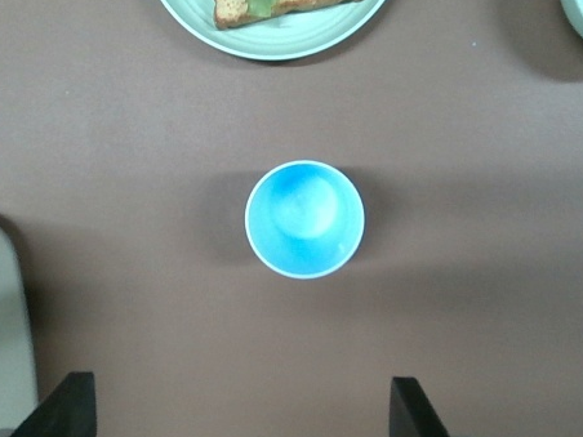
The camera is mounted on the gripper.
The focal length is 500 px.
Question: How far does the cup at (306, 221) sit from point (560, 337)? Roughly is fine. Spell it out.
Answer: twenty-three centimetres

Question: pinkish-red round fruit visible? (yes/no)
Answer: no

